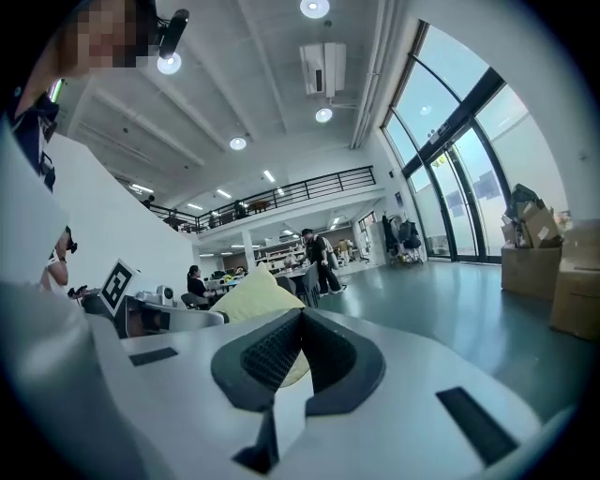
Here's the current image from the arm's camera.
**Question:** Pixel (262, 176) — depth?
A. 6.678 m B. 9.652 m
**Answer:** A

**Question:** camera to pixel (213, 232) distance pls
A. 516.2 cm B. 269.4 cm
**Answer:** A

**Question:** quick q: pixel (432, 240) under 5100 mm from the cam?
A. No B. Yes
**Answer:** B

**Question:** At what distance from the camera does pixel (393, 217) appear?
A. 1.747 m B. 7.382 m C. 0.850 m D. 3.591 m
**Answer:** D

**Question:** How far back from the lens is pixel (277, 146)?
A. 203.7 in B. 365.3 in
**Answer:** A

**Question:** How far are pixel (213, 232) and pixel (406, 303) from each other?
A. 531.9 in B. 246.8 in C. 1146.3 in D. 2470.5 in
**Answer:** B

